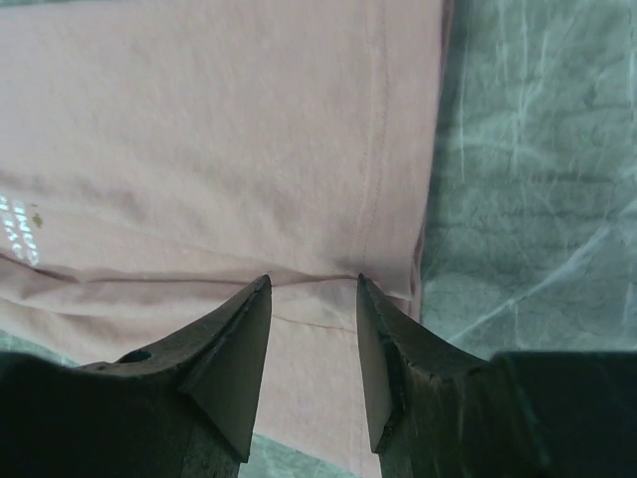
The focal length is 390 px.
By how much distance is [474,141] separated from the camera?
14.0 cm

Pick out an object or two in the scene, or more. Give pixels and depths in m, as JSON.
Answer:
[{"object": "shirt", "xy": [199, 150], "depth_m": 0.194}]

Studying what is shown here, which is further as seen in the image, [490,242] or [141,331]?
[141,331]

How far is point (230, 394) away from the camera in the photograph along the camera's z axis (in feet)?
0.29

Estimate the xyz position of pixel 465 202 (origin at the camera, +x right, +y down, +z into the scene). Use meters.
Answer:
(0.053, -0.013, 0.148)

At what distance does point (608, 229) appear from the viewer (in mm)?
131

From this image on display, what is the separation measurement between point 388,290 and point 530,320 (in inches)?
2.22

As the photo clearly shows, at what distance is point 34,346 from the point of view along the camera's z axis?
0.35m

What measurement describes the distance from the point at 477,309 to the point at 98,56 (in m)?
0.22

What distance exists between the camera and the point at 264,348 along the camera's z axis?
134mm

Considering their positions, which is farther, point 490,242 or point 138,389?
point 490,242

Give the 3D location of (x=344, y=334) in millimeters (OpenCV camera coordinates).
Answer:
(9, 48, 193)

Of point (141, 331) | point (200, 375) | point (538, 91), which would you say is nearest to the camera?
point (200, 375)

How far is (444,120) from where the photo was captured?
0.465 feet

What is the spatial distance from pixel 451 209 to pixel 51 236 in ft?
0.91

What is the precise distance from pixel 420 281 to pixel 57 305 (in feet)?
0.87

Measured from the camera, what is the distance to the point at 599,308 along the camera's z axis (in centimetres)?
14.0

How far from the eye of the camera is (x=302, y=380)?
0.714 ft
